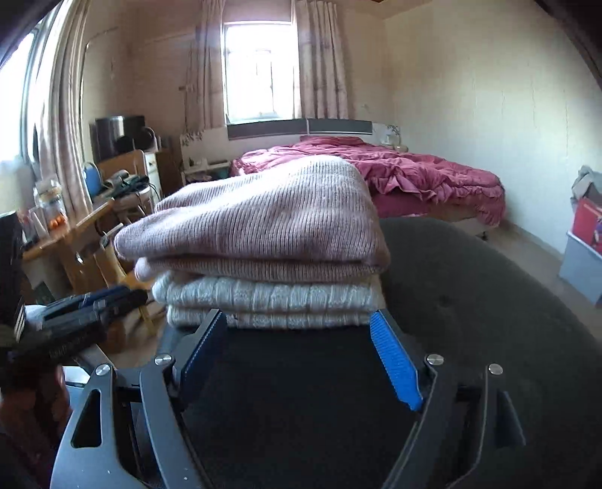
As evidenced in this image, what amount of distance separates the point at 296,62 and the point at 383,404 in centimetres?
317.4

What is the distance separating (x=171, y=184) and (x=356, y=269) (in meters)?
2.63

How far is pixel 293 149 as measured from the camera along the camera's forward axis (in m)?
1.93

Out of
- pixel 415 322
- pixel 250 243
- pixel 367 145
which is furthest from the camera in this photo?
pixel 367 145

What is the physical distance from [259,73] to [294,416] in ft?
10.02

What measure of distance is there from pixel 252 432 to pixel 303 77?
309.0cm

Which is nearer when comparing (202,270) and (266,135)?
(202,270)

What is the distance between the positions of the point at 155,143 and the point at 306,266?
2420 mm

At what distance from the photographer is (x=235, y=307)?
187 millimetres

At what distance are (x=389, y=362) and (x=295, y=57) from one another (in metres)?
3.20

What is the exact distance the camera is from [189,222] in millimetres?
167

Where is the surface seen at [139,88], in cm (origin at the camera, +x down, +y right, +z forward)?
(-193.3, -187.4, 172.5)

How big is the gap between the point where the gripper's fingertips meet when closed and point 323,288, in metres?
0.06

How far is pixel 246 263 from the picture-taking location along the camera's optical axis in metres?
0.18

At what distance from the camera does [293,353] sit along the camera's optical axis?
0.19 meters

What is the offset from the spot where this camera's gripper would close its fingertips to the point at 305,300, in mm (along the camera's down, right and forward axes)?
(2, 6, 57)

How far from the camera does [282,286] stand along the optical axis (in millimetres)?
188

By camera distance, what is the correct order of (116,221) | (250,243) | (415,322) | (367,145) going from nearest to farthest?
(250,243) < (415,322) < (116,221) < (367,145)

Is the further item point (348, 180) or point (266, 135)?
point (266, 135)

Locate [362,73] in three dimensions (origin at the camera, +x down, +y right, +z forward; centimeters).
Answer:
(-247.4, 90.4, 240.4)

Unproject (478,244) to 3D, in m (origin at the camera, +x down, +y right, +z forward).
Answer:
(-0.015, 0.353, 0.349)

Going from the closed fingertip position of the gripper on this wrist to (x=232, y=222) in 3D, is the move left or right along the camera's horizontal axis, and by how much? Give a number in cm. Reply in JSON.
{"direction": "left", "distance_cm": 4.9}

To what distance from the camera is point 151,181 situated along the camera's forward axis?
1.57 meters

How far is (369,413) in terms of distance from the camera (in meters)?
0.13

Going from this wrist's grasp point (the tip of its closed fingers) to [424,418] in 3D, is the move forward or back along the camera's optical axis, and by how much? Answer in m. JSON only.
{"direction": "back", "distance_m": 0.083}

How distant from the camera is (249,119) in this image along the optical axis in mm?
2376

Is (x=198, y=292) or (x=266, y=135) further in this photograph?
(x=266, y=135)
